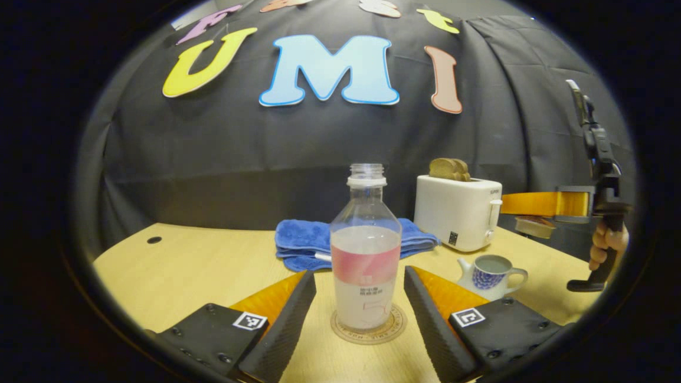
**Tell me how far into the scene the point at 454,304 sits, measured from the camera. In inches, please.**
2.8 inches

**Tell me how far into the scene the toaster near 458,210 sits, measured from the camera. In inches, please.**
13.8 inches

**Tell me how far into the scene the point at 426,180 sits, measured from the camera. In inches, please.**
17.5 inches

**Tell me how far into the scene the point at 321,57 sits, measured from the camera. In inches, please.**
16.4 inches

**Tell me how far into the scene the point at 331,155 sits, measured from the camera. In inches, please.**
18.5 inches

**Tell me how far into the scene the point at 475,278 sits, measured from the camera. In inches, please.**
6.8 inches

